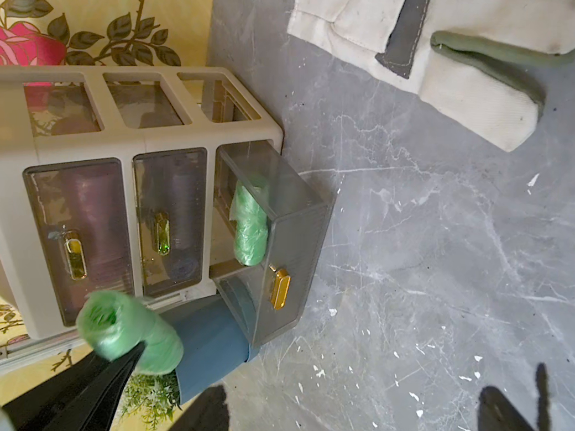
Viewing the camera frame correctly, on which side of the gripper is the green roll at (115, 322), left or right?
left
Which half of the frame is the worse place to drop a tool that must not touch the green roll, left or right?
left
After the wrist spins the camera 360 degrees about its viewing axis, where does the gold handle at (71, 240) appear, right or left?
left
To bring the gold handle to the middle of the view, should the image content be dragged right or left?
right
